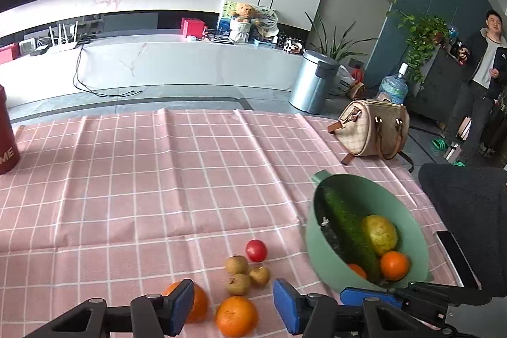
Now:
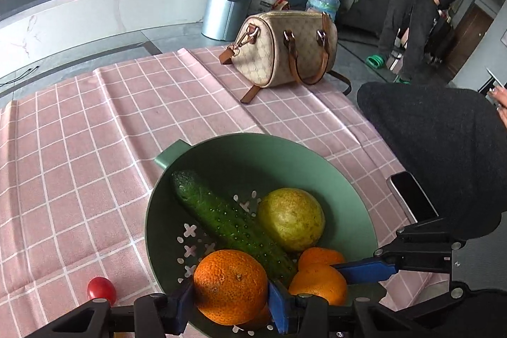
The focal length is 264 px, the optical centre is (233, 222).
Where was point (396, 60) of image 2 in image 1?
[453, 149]
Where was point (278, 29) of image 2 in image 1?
[372, 113]
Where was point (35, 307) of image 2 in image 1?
[192, 250]
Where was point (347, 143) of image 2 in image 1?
[408, 204]
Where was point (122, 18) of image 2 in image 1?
[222, 71]
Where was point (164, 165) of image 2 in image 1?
[318, 180]
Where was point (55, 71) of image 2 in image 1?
[158, 100]
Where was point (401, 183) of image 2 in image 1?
[444, 238]
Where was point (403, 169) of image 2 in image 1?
[446, 229]
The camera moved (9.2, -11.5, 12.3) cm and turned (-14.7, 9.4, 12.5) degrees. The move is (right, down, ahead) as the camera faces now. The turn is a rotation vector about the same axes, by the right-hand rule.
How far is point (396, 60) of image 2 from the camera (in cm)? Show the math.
In image 1: (453, 149)
Lens distortion: too large to triangulate
Depth ≈ 191.8 cm
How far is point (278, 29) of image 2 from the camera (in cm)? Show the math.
In image 1: (372, 113)
Lens distortion: too large to triangulate
Depth ≈ 33.3 cm
